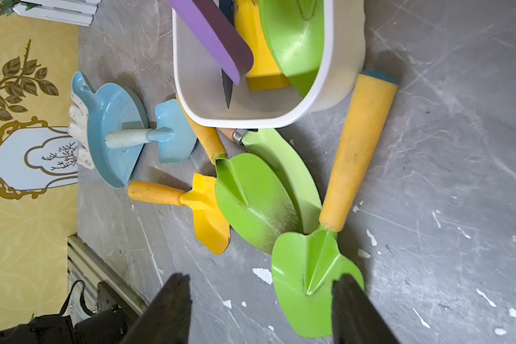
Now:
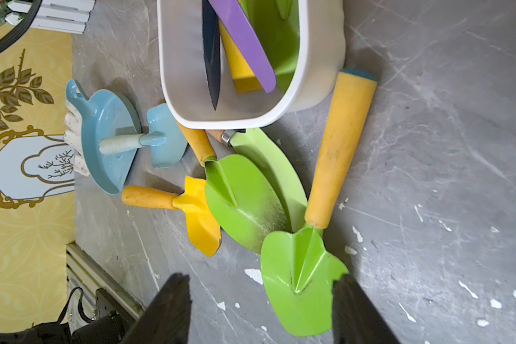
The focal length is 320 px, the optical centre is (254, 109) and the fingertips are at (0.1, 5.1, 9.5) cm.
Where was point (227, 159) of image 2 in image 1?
[239, 157]
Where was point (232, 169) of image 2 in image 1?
[244, 168]
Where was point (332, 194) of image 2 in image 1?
[348, 198]
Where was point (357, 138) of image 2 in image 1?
[376, 141]
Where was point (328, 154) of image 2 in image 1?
[345, 157]
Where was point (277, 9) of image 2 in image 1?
[300, 8]
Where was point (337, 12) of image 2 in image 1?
[359, 13]
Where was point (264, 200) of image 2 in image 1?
[276, 200]
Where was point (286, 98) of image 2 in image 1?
[307, 100]
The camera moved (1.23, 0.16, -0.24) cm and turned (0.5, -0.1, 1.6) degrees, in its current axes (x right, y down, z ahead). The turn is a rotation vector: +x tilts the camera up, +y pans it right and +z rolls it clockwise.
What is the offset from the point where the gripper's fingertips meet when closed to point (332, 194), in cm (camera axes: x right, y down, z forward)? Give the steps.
In image 1: (348, 198)
Lens distortion: small
Corrected for the turn = (348, 198) rotated by (-0.5, 0.1, -1.6) degrees = (351, 198)
Disparity in x = 351 - 332 = 19 px
Pixels from centre = 351 - 254 = 97 px
Depth = (focal length * move right - pixels from centre * move ahead) / disparity = (320 * 1.23 - 97 * (-0.24)) / 19 = (393.6 - (-23.28)) / 19 = 416.88 / 19 = 21.9 cm
Right of the camera: about 5.3 cm
Down from the camera: about 5.5 cm
Offset = (right, down, depth) - fingertips = (5.3, 5.5, 21.9) - (0.1, 5.1, 9.5) = (5.2, 0.4, 12.4) cm
Between the fingers? no
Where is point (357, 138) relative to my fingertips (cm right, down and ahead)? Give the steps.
In image 1: (376, 141)
Lens distortion: small
Corrected for the turn = (376, 141) rotated by (-0.5, 0.1, -1.6) degrees = (378, 140)
Disparity in x = 378 - 357 = 21 px
Pixels from centre = 378 - 254 = 124 px
Depth = (focal length * move right - pixels from centre * move ahead) / disparity = (320 * 1.23 - 124 * (-0.24)) / 21 = (393.6 - (-29.76)) / 21 = 423.36 / 21 = 20.2 cm
Right of the camera = (x - centre x) * depth / focal length = (357 - 254) * 20.2 / 320 = 6.5 cm
Down from the camera = (y - centre y) * depth / focal length = (138 - 109) * 20.2 / 320 = 1.8 cm
Offset = (right, down, depth) - fingertips = (6.5, 1.8, 20.2) - (0.1, 5.1, 9.5) = (6.4, -3.3, 10.7) cm
Between the fingers? no
